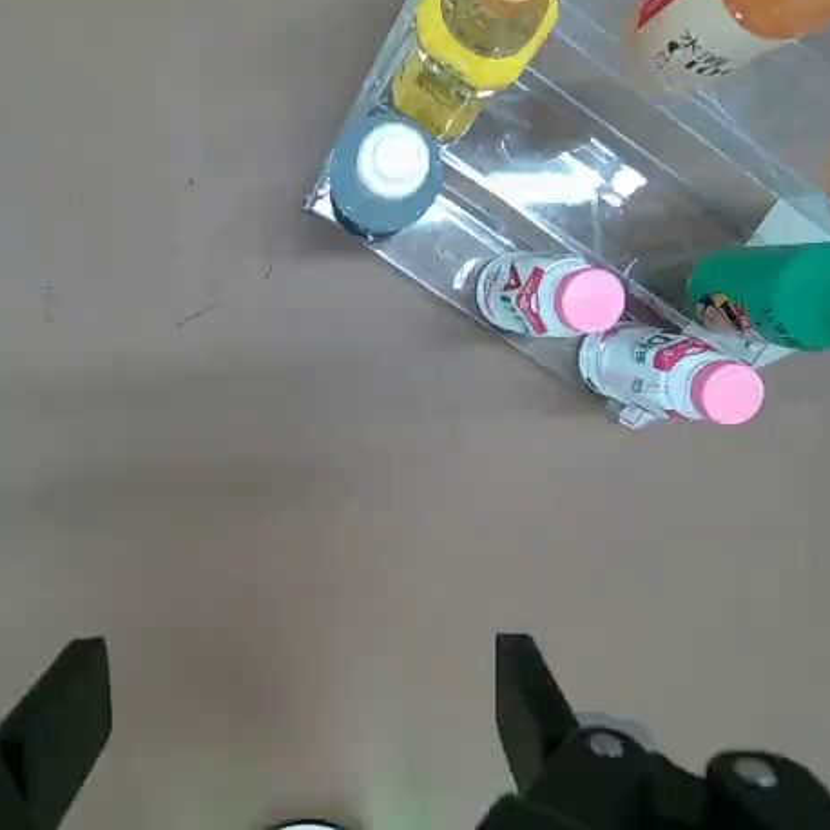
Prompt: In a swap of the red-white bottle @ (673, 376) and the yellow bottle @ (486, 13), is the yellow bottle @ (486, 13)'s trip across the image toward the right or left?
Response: right

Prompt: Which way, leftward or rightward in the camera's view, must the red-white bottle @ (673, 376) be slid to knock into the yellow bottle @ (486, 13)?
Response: leftward

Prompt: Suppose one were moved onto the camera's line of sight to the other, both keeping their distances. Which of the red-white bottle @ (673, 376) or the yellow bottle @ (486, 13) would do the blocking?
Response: the yellow bottle

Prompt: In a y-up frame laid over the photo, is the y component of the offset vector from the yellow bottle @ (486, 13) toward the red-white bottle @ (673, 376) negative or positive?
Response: negative

